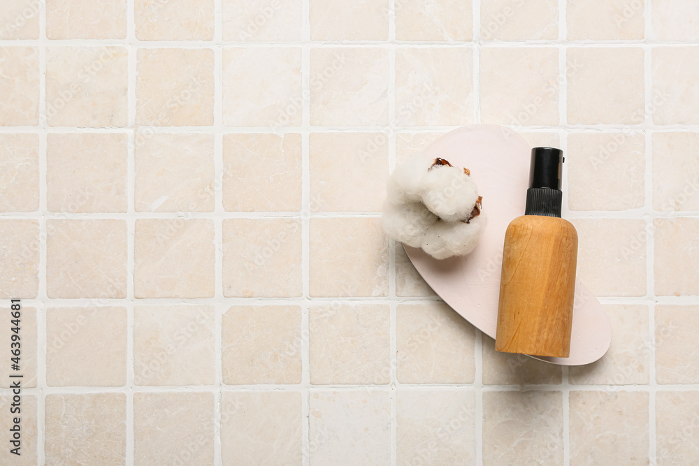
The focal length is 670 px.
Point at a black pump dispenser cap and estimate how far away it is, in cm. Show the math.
Position in the image: (544, 182)
Edge pixels: (542, 214), (547, 147)
Apparent size = √((547 - 542)² + (214 - 147)²) = 67 px
Real size ≈ 3.7 cm
Distance from the camera = focal length · real size / apparent size = 670 · 3.7 / 67 = 37.0 cm
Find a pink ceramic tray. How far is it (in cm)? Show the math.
Position in the image: (485, 260)
Edge pixels: (454, 130), (556, 363)
Apparent size = √((556 - 454)² + (363 - 130)²) = 254 px
Real size ≈ 14.9 cm
Distance from the camera = focal length · real size / apparent size = 670 · 14.9 / 254 = 39.3 cm
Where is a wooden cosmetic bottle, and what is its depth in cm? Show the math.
Position in the image: (539, 267)
Edge pixels: (532, 353), (547, 147)
Apparent size = √((547 - 532)² + (353 - 147)²) = 207 px
Real size ≈ 11.1 cm
Distance from the camera = focal length · real size / apparent size = 670 · 11.1 / 207 = 35.9 cm
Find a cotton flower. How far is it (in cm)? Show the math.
Position in the image: (433, 207)
Edge pixels: (395, 169), (474, 247)
Apparent size = √((474 - 395)² + (247 - 169)²) = 111 px
Real size ≈ 6.1 cm
Distance from the camera = focal length · real size / apparent size = 670 · 6.1 / 111 = 36.8 cm
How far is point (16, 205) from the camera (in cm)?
40.1
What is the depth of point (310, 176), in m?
0.401
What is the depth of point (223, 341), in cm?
40.1
